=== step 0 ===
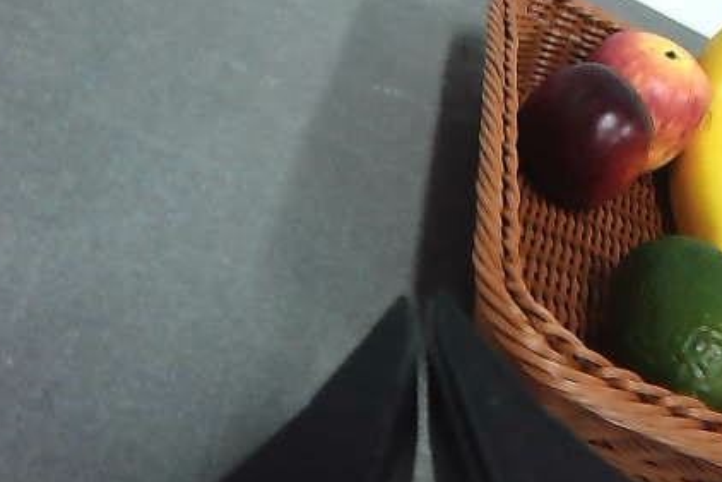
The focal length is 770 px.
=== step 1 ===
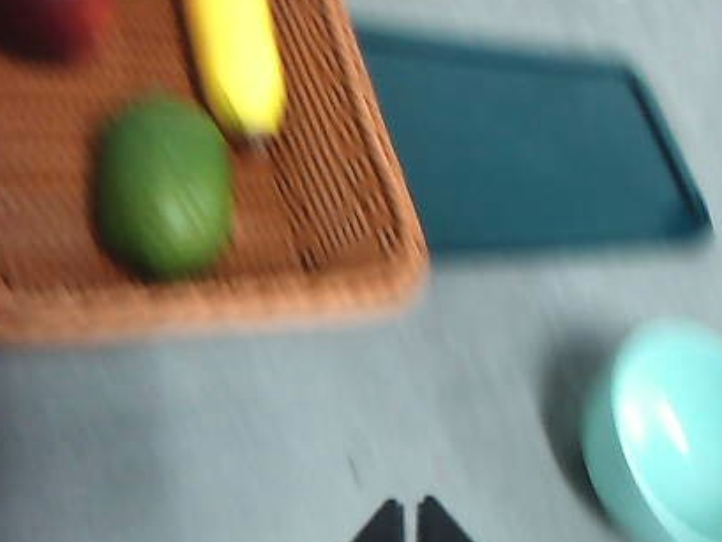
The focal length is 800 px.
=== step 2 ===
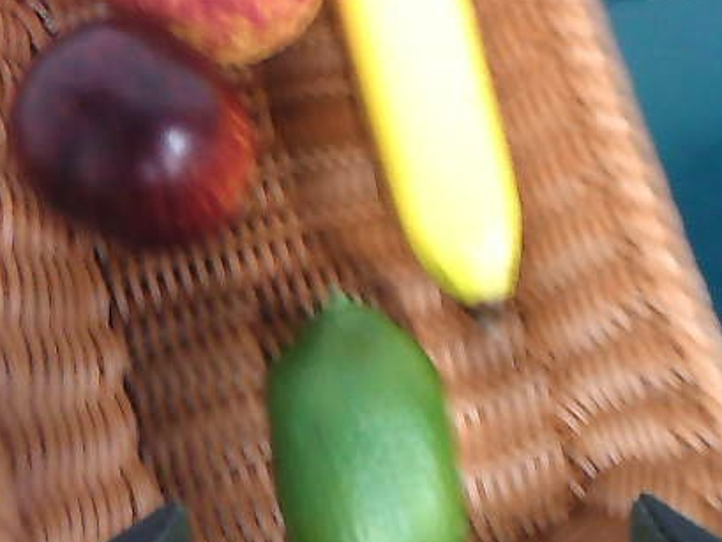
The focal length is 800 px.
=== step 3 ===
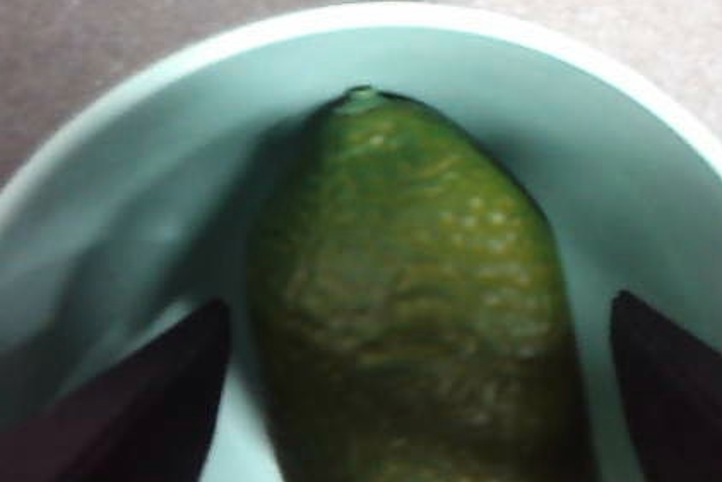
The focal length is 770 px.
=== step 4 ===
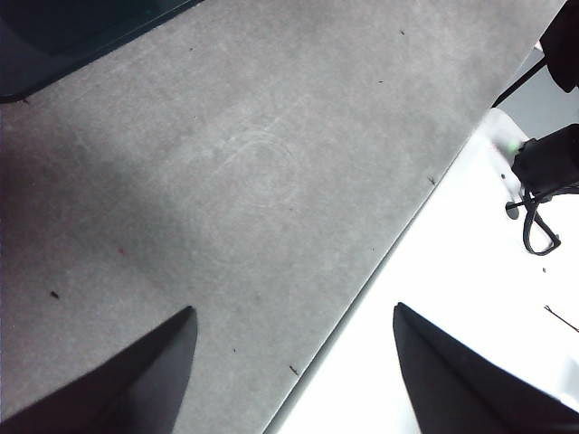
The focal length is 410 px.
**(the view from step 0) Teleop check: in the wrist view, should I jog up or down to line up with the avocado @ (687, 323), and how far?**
8.5 centimeters down.

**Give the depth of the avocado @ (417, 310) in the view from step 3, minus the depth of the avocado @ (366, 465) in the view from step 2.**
-9.6 centimeters.

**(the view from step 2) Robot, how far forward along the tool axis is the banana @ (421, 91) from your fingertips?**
14.2 centimeters.

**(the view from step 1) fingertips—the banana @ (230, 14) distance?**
32.1 centimeters.

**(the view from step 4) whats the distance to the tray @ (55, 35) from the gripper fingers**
26.7 centimeters.

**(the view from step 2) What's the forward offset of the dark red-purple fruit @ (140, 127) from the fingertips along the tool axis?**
10.5 centimeters.

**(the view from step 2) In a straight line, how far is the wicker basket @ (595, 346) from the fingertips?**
13.6 centimeters.

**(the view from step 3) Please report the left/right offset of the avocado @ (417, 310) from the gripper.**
0.2 centimeters left.

